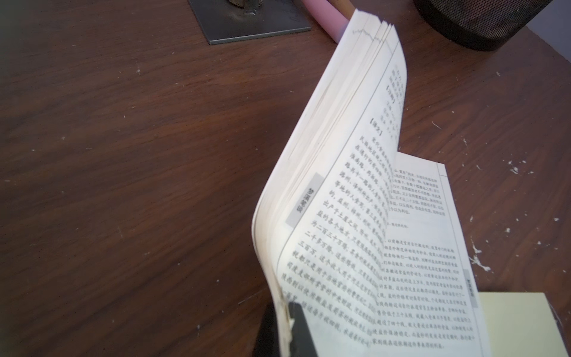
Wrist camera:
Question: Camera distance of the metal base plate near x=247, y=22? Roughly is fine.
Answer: 253 mm

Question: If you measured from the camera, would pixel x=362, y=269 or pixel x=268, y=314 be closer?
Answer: pixel x=268, y=314

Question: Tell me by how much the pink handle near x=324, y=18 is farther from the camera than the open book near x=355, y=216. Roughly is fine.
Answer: 145 mm

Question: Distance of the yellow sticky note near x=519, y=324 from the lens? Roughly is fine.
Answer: 174 mm

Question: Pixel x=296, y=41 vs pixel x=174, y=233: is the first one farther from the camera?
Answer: yes

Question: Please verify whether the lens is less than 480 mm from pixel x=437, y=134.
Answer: yes

